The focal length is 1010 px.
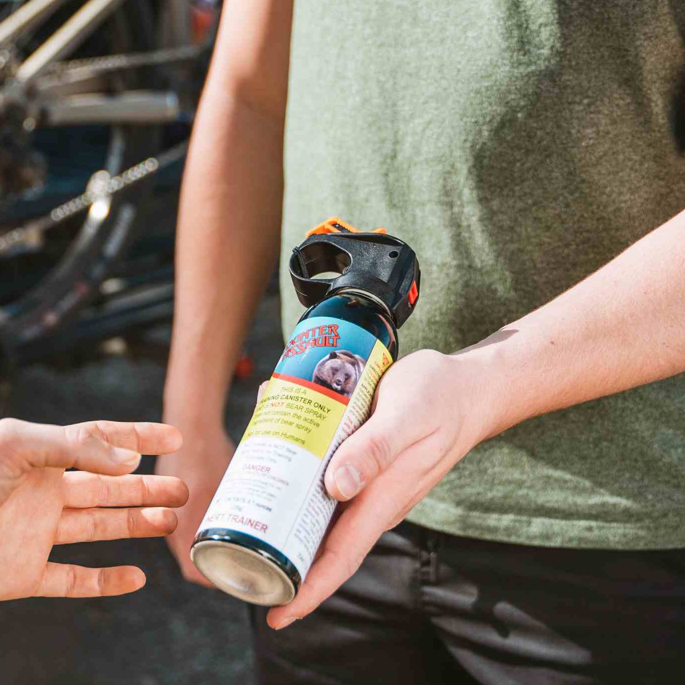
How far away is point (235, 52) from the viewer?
4.24 ft

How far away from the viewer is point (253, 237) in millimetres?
1332

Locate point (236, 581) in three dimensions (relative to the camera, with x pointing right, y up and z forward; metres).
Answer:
(-0.08, -0.18, 0.78)

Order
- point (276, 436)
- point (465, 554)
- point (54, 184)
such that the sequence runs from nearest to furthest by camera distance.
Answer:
1. point (276, 436)
2. point (465, 554)
3. point (54, 184)

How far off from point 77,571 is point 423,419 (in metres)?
0.40

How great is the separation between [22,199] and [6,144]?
0.25 meters

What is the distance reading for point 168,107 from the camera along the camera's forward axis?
3.25m

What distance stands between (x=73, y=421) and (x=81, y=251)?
734mm

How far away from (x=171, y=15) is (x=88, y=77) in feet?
1.49

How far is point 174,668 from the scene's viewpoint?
2.59 meters

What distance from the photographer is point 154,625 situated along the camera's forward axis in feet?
9.03

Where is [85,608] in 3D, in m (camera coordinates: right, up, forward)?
(-0.70, -0.73, 2.78)

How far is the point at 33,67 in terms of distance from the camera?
317cm

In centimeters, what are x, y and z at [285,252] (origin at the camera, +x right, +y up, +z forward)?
(-7, 11, 124)

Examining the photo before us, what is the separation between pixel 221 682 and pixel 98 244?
1476 mm

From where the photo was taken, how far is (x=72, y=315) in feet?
10.5

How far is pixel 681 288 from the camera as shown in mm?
819

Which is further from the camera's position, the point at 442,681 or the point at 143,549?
the point at 143,549

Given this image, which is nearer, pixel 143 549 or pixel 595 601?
pixel 595 601

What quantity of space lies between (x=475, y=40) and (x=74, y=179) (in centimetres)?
291

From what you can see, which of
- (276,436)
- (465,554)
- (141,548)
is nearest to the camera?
(276,436)

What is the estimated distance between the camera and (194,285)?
1.32 metres

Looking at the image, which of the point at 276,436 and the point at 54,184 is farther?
the point at 54,184
